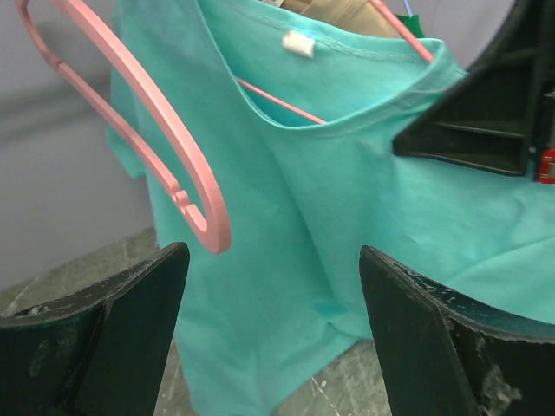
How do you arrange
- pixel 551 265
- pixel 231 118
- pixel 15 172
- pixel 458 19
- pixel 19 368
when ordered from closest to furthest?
pixel 19 368
pixel 551 265
pixel 231 118
pixel 15 172
pixel 458 19

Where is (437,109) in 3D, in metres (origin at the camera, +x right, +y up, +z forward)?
(0.095, 0.059, 0.198)

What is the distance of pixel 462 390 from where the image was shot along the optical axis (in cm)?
6.4

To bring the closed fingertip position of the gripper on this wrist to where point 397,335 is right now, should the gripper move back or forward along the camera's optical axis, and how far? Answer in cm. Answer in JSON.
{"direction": "back", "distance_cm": 5.0}

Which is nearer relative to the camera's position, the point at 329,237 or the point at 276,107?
the point at 276,107

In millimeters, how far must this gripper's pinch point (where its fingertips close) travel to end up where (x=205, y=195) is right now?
46

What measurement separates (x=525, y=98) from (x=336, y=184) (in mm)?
144

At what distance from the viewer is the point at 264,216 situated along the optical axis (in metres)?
0.376

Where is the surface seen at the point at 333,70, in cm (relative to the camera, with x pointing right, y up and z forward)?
(4.0, 9.8, 23.7)

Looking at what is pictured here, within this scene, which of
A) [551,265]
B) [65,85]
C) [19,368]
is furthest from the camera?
[65,85]

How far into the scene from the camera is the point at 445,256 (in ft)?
0.840

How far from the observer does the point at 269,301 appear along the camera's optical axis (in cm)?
45.1

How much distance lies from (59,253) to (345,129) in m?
0.628

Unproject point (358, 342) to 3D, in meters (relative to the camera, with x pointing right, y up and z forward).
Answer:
(0.134, -0.217, 0.553)

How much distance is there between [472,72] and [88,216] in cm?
64.7

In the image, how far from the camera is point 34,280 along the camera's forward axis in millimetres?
631

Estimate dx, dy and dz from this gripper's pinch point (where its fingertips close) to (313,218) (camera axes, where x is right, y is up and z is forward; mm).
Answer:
(34, 10, 179)

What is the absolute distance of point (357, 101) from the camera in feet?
0.766

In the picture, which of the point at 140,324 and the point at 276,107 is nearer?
the point at 140,324

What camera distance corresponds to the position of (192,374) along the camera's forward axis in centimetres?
47.0

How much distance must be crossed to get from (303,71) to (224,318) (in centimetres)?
32.1

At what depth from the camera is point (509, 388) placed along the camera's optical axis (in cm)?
5.4

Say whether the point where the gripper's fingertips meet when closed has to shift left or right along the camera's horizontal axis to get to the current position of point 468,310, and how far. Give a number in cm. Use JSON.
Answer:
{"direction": "right", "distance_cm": 4.6}

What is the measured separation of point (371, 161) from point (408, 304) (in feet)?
0.578

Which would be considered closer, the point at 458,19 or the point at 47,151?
the point at 47,151

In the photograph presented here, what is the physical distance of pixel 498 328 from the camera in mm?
62

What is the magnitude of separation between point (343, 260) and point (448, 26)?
0.711 meters
